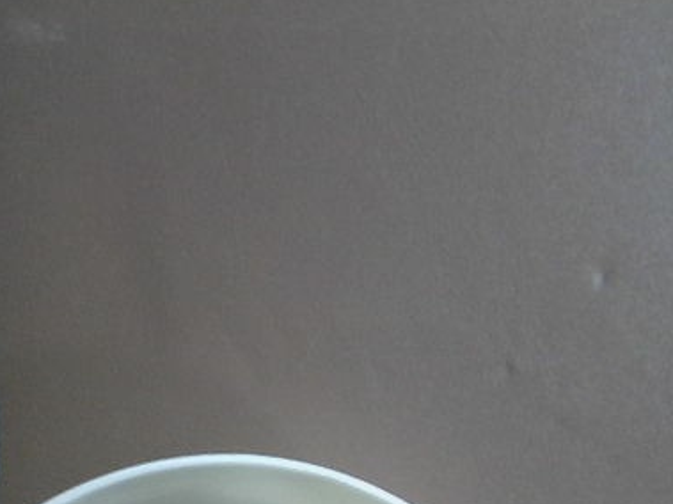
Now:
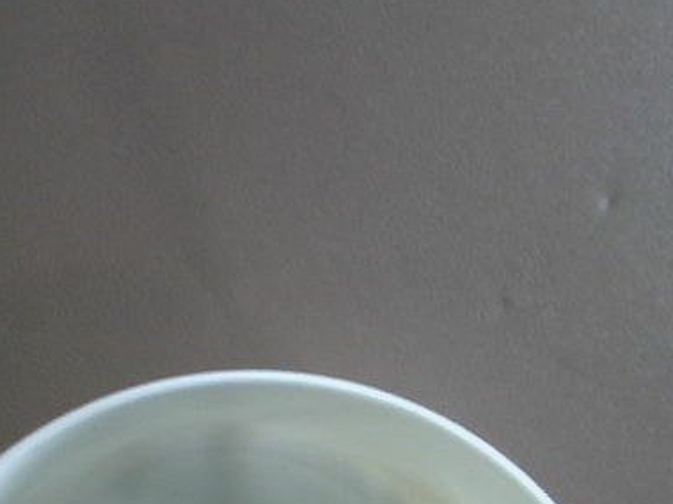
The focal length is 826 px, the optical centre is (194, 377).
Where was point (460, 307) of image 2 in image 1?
[469, 371]
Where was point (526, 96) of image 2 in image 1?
[529, 183]
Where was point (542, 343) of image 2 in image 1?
[543, 404]
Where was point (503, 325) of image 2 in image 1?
[507, 388]
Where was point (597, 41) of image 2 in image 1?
[592, 134]
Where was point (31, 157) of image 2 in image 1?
[82, 231]
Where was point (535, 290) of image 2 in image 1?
[536, 356]
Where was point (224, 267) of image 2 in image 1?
[256, 332]
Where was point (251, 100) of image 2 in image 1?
[281, 183]
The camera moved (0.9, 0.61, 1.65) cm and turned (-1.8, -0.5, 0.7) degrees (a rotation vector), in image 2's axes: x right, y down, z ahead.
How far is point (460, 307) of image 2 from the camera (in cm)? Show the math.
Same point in image 1: (469, 371)
Lens distortion: small
Without the rotation = (469, 371) rotated by (1.8, 0.5, -0.7) degrees = (477, 342)
Shift in y = 342 - 307 = 35 px
Pixels from centre = 342 - 377 = -35 px
Depth = (focal length * move down - pixels from centre * move ahead) / shift = (826 * 0.61 - (-35) * 1.65) / 35 = (503.86 - (-57.75)) / 35 = 561.61 / 35 = 16.0 cm
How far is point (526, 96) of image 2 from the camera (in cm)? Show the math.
Same point in image 1: (529, 183)
Lens distortion: small
Without the rotation = (529, 183) rotated by (1.8, 0.5, -0.7) degrees = (538, 150)
Shift in y = 150 - 96 = 54 px
Pixels from centre = 150 - 377 = -227 px
Depth = (focal length * move down - pixels from centre * move ahead) / shift = (826 * 0.61 - (-227) * 1.65) / 54 = (503.86 - (-374.55)) / 54 = 878.41 / 54 = 16.3 cm
